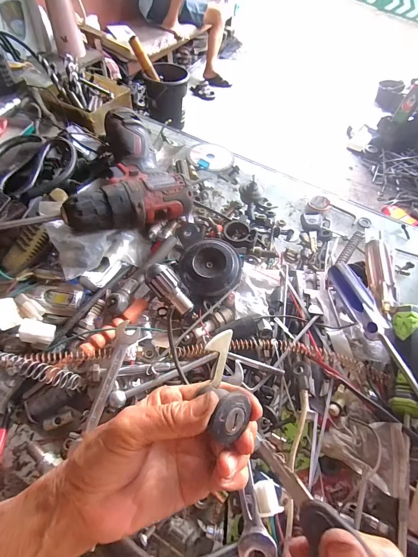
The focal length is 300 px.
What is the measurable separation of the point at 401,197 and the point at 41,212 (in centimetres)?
235.3

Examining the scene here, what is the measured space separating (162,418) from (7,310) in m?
0.204

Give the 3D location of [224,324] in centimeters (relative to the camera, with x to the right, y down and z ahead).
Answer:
(1.6, 4.8, 30.5)

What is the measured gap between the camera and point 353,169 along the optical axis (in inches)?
85.74

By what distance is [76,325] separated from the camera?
297mm

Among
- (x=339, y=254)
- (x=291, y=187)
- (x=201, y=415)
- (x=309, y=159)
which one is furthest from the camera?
(x=309, y=159)

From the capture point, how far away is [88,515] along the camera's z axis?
0.589ft

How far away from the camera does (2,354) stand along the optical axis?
0.866 feet

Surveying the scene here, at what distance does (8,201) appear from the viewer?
32.5cm

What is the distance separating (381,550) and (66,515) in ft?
0.573

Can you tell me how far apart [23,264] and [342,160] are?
244.8cm

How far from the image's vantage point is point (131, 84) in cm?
221.2

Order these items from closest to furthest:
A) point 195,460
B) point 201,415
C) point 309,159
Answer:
point 201,415
point 195,460
point 309,159

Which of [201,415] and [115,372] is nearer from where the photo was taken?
[201,415]

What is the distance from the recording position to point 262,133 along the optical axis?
7.668 ft

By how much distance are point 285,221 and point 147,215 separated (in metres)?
0.194

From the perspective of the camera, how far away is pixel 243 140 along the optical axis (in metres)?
2.251

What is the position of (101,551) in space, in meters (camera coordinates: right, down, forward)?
(-0.080, 0.203, 0.219)

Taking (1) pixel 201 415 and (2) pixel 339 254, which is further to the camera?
(2) pixel 339 254

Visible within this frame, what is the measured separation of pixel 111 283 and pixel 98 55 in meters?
2.090

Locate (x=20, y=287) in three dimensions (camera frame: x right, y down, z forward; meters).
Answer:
(-0.194, 0.009, 0.304)

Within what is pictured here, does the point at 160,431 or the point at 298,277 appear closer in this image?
the point at 160,431

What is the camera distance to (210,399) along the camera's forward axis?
0.557 feet
